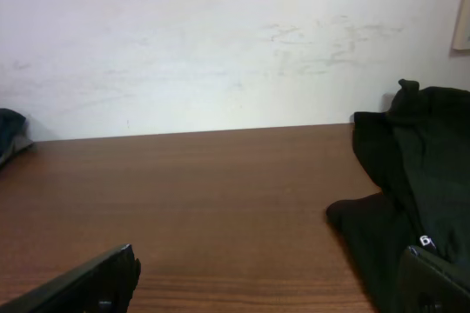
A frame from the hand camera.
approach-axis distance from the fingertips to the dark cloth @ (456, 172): 10.6 in.
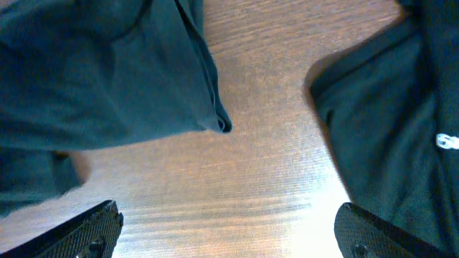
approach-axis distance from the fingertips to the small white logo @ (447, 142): 3.8 in.
